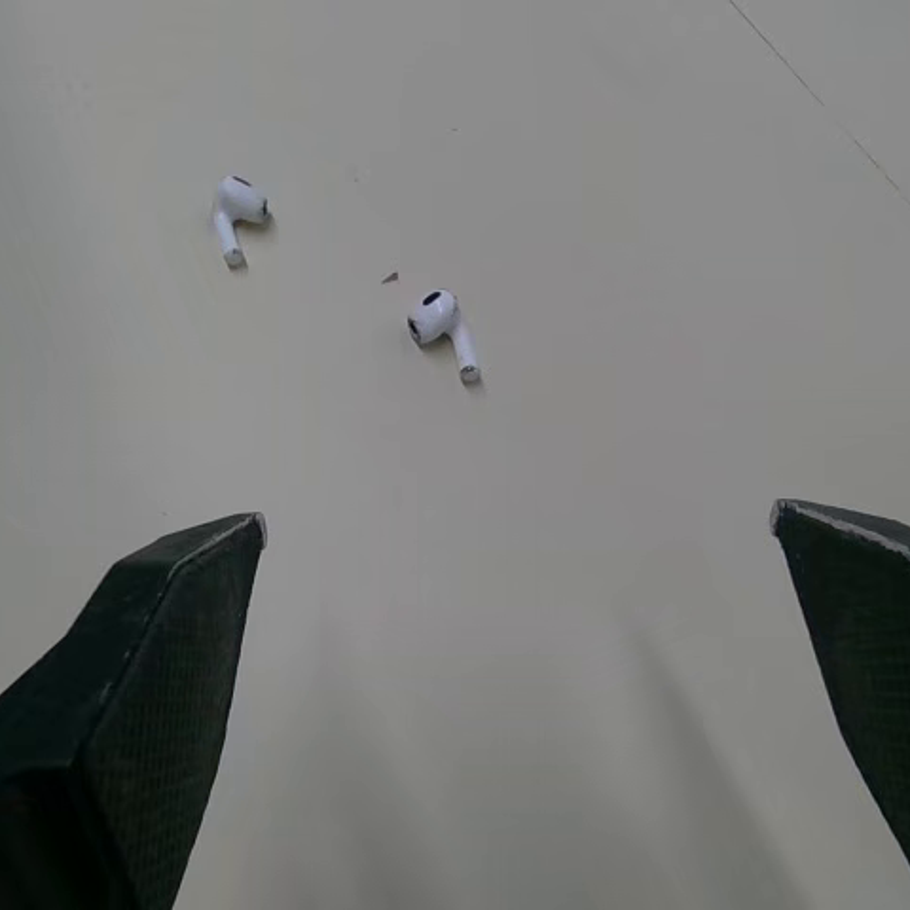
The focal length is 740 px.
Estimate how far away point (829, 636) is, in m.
0.089
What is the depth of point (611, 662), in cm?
18.1
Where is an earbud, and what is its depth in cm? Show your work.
Position in the image: (239, 203)
Opposite edges: (220, 243), (252, 185)
Span in the image = √((252 - 220)² + (243 - 185)²) = 66 px
Physical span ≈ 2.2 cm
Distance = focal length × physical span / span in the image = 740 × 2.2 / 66 = 24.7 cm
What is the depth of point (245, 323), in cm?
22.1
